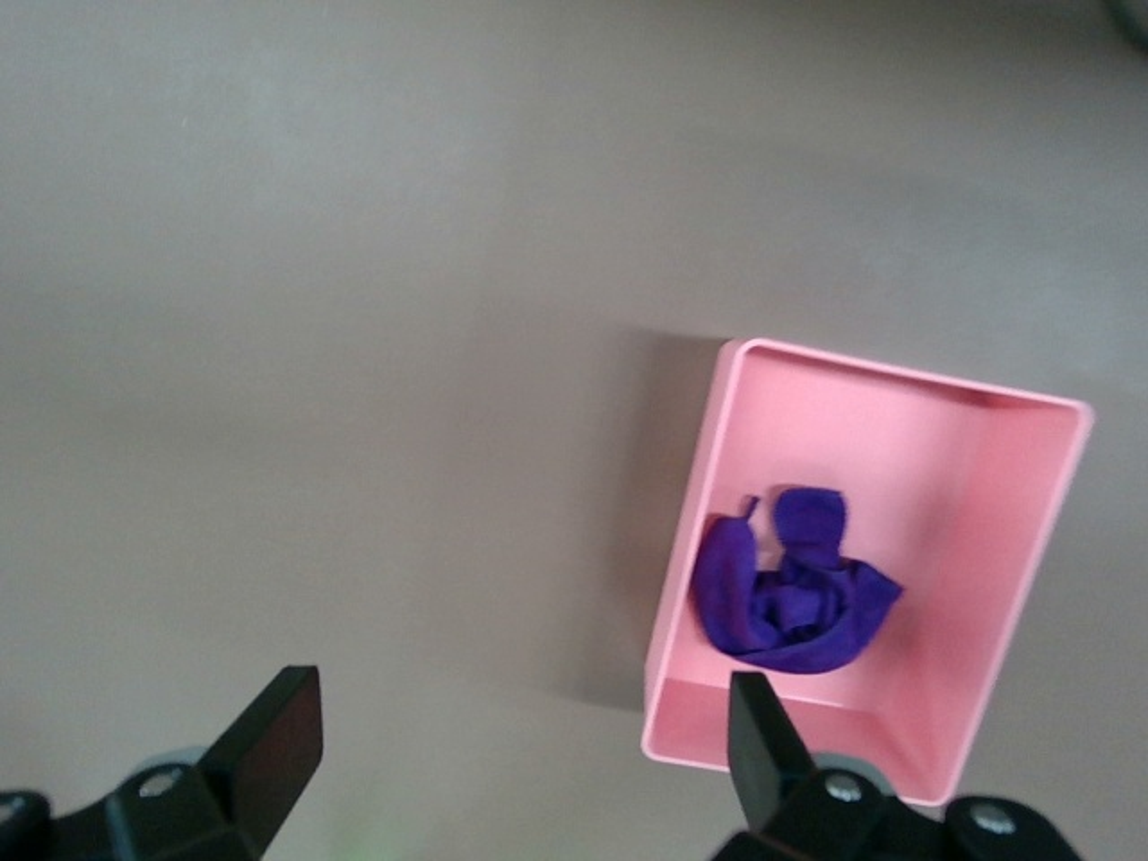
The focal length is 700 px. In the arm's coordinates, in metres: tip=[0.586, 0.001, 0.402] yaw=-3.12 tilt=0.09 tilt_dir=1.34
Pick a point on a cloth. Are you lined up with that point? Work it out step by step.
Cloth: pixel (802, 617)
Spot straight below the gripper: (570, 407)
Error right in the picture ~ 0.182 m
Error up in the picture ~ -0.163 m
Picture right, in the arm's axes = (cos(yaw), sin(yaw)) = (cos(-3.12), sin(-3.12)) = (-1.000, -0.022)
Picture up, in the arm's axes = (-sin(yaw), cos(yaw)) = (0.022, -1.000)
Move = error right * picture right + error up * picture up = 0.182 * (-1.000, -0.022) + (-0.163) * (0.022, -1.000) = (-0.186, 0.159) m
New position = tip + move = (0.586, 0.001) + (-0.186, 0.159) = (0.400, 0.160) m
Distance to move = sqrt((-0.186)**2 + 0.159**2) = 0.245 m
Lined up (within 0.02 m)? 0.245 >= 0.02, so no
